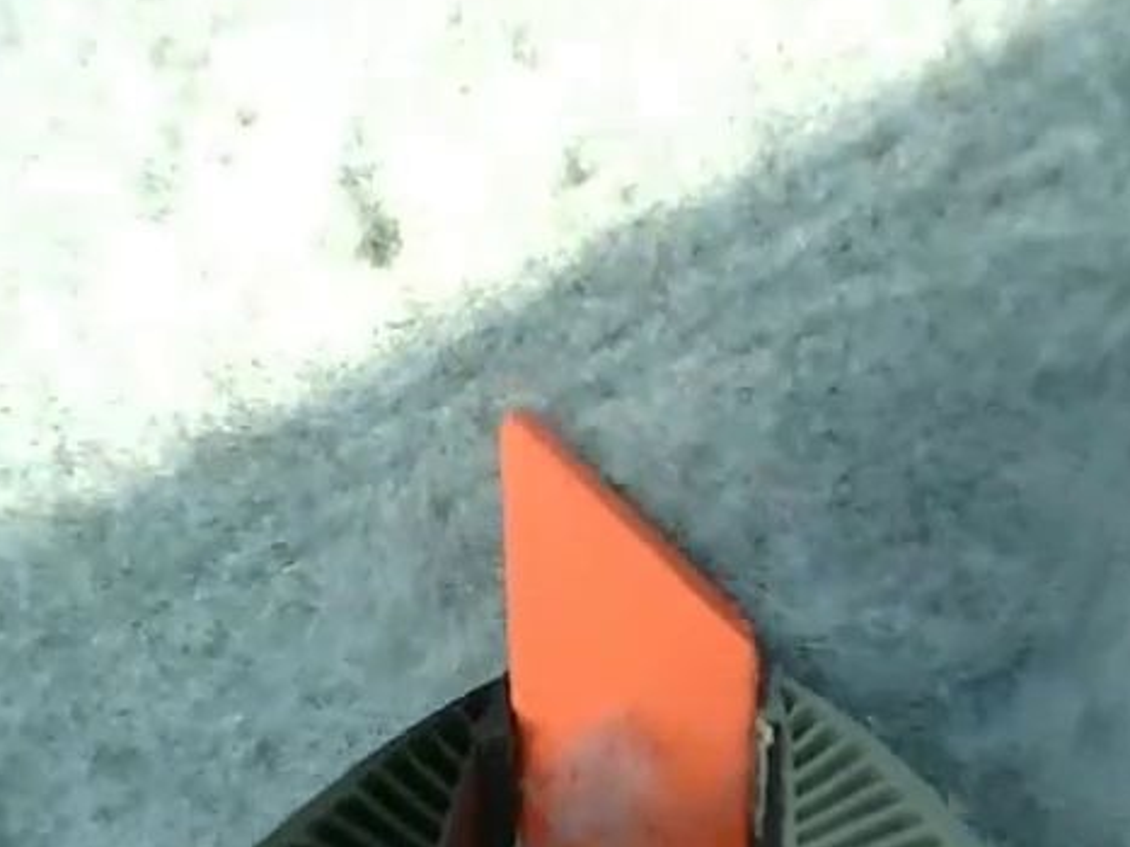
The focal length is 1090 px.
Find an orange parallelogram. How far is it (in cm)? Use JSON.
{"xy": [635, 669], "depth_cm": 11.3}
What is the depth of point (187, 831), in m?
0.136
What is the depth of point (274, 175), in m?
0.105
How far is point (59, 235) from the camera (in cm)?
10.7
